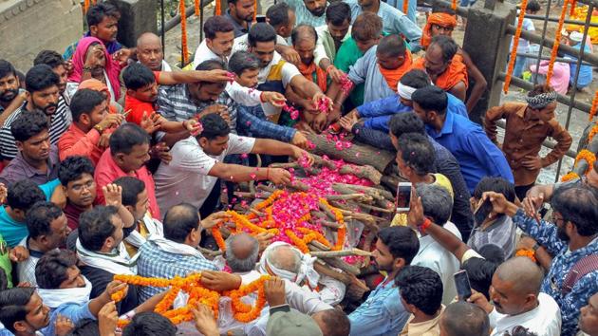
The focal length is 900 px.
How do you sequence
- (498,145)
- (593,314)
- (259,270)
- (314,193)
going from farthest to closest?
(498,145) > (314,193) > (259,270) > (593,314)

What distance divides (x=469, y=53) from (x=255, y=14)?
2101 mm

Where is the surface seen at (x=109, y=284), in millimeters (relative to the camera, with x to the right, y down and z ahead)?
(-1128, 693, 5379)

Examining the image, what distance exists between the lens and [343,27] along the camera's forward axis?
27.9 feet

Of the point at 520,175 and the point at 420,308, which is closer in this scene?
the point at 420,308

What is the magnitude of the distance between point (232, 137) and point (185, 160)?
0.55 metres

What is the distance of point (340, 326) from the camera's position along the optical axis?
5324 millimetres

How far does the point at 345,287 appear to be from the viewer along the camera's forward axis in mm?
6488

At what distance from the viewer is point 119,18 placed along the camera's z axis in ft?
27.2

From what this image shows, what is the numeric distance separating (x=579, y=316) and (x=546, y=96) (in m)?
2.51

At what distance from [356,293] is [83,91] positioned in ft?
8.49

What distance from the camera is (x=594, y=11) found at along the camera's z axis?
1332cm

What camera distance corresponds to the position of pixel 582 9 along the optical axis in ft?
44.4

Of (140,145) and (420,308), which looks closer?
(420,308)

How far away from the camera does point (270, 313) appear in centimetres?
554

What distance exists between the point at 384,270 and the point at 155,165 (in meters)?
2.31

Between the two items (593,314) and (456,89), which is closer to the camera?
(593,314)

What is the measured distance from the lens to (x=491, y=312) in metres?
5.56

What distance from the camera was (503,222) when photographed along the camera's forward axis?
637 cm

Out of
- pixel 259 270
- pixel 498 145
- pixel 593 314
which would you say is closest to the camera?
pixel 593 314

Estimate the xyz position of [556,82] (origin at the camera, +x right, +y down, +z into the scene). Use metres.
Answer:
(3.16, -1.05, 11.08)

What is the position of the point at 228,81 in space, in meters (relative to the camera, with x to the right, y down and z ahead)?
(-0.57, -0.70, 7.26)

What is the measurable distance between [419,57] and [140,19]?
2.79 metres
